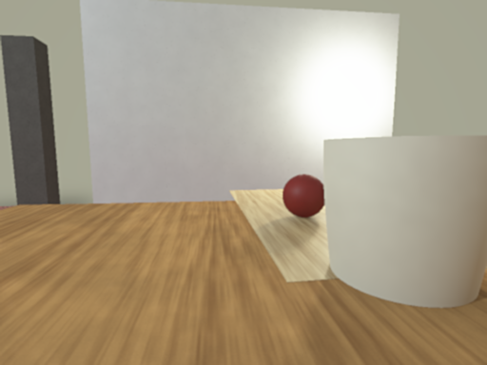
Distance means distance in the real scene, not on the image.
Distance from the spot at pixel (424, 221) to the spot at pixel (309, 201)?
Approximately 0.222 meters.
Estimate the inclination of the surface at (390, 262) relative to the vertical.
Approximately 7°.
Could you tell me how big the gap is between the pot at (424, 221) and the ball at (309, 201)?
Approximately 0.105 meters.
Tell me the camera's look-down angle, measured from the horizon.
Approximately 7°.
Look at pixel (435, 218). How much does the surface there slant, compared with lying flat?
Approximately 85°.
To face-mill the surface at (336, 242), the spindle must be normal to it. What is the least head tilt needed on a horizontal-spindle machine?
Approximately 7°.
